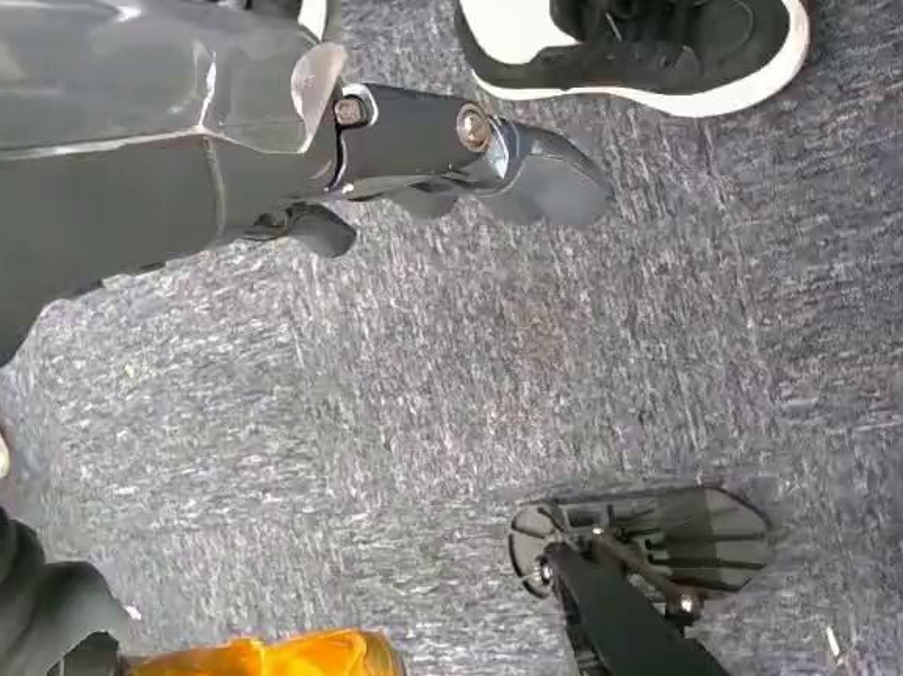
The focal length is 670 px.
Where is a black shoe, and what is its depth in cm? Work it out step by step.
Position in the image: (698, 58)
Edge pixels: (467, 58), (803, 58)
Span in pixels = 803 - 467 = 336 px
True span ≈ 26.3 cm
Depth = focal length × true span / span in pixels = 670 × 26.3 / 336 = 52.4 cm
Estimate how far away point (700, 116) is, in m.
0.53
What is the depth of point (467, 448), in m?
0.69
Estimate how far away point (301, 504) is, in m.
0.81
